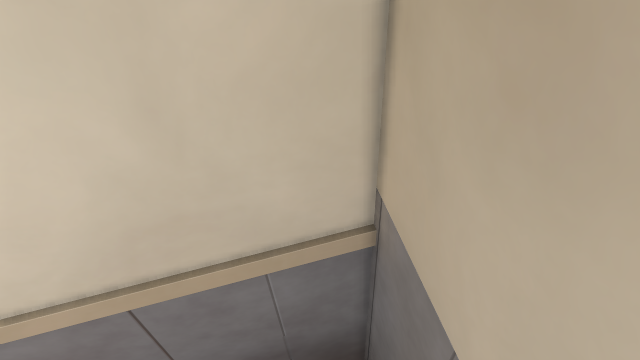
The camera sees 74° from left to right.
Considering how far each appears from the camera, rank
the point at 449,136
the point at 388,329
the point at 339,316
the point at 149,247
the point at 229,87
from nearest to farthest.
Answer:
the point at 449,136
the point at 229,87
the point at 149,247
the point at 388,329
the point at 339,316

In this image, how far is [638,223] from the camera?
25.9 centimetres

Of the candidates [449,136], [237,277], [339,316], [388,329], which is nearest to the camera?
[449,136]

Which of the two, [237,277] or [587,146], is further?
[237,277]

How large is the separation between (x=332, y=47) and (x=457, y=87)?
0.692 ft

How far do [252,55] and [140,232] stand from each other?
38.9 centimetres

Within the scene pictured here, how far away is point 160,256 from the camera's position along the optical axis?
2.663ft

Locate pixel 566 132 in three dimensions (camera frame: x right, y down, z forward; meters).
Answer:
(0.173, -0.033, 0.300)

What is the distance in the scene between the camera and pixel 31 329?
841 mm

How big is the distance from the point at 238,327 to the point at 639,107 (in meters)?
1.041

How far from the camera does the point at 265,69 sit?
58.0 centimetres

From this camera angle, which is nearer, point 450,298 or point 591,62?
point 591,62

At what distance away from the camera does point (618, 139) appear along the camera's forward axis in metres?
0.259

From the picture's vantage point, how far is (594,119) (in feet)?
0.898

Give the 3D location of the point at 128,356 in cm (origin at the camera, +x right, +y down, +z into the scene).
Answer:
(-47.6, 43.9, 106.4)

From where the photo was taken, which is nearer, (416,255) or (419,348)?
(416,255)

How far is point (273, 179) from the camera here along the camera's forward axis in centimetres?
74.1

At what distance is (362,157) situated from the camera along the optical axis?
0.760 meters

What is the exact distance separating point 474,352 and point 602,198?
341 millimetres

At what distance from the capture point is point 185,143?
63.5 centimetres

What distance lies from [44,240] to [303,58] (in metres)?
0.518

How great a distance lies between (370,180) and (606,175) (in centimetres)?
54.6

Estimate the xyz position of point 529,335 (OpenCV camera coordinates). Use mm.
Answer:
(201, 149, 411)
